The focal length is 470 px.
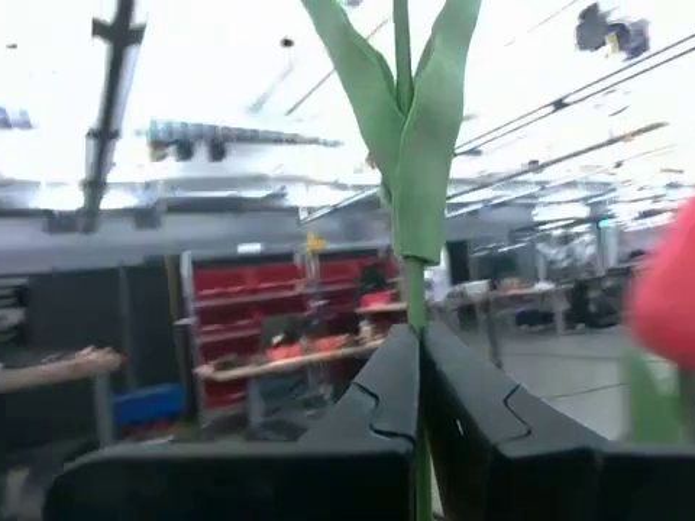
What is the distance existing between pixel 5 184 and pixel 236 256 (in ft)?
6.611

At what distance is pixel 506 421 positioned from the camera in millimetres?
62

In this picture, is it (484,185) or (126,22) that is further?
(484,185)

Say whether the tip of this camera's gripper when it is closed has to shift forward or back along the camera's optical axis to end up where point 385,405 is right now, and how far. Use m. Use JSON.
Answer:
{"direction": "back", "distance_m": 0.041}

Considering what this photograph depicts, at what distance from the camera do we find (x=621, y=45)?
3642mm

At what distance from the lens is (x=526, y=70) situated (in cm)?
397.2

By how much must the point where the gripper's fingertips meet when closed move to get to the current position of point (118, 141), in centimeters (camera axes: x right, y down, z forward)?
(-148.2, -78.4, 299.0)

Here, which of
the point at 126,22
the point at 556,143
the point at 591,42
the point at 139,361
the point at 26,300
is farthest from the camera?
the point at 556,143

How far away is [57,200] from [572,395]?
4.920 metres

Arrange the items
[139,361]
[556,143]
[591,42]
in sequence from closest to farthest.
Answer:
[591,42] < [139,361] < [556,143]

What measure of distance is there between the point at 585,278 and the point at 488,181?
164.9 cm

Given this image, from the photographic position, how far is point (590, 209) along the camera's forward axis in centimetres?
520.3

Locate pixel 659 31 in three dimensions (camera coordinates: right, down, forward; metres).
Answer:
(2.412, -1.775, 3.448)

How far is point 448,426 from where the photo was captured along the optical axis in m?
0.080

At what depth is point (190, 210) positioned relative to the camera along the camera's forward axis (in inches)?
195.13

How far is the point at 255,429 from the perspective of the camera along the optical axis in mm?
2575

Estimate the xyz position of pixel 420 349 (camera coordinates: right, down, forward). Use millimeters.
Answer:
(15, 18, 93)

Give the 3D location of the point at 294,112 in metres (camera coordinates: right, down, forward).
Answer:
(-0.486, -1.389, 4.437)

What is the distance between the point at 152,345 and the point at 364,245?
237.1cm

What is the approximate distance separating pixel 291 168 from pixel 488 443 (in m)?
5.246

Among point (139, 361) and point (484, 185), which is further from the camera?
point (484, 185)

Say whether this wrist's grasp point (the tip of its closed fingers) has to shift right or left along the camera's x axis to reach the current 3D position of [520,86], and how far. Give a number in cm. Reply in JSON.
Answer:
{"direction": "right", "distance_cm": 156.9}

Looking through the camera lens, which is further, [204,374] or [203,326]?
[203,326]

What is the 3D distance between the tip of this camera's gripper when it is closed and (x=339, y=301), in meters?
4.800

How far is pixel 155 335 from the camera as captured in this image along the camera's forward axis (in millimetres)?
4430

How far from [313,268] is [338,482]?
4.870 meters

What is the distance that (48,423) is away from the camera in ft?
10.303
